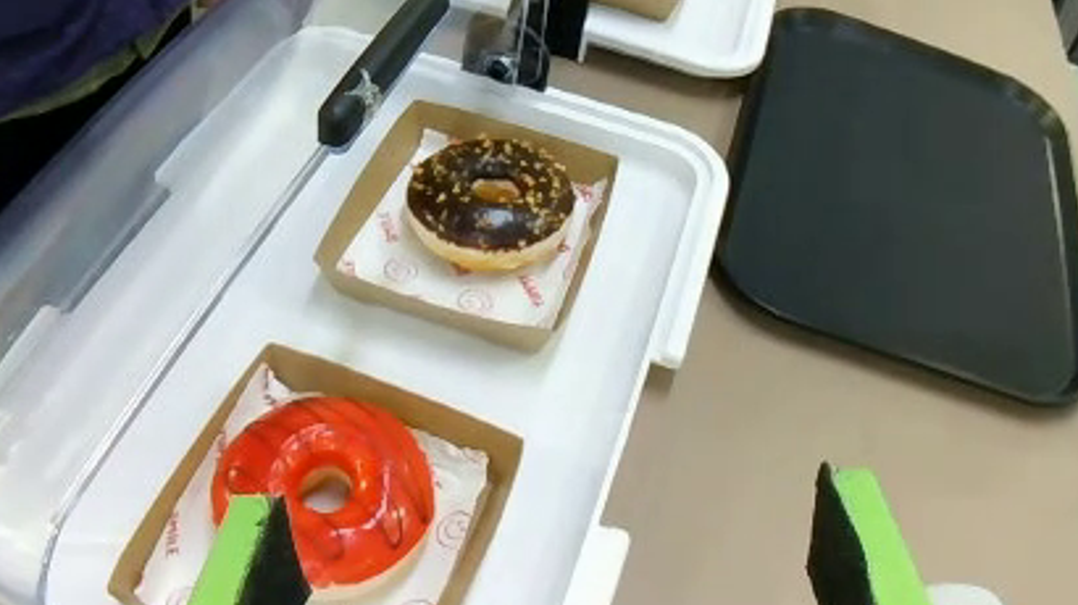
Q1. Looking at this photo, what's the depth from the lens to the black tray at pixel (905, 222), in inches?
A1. I'd say 23.2 in.

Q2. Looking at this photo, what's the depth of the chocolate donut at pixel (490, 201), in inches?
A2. I'd say 20.7 in.

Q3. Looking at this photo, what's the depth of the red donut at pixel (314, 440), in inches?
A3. I'd say 15.6 in.

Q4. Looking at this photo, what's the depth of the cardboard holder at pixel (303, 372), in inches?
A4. I'd say 17.3 in.

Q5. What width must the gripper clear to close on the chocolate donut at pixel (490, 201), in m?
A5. Best guess: 0.091 m.

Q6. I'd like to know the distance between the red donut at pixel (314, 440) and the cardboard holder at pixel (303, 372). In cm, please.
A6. Estimated: 5.1 cm.

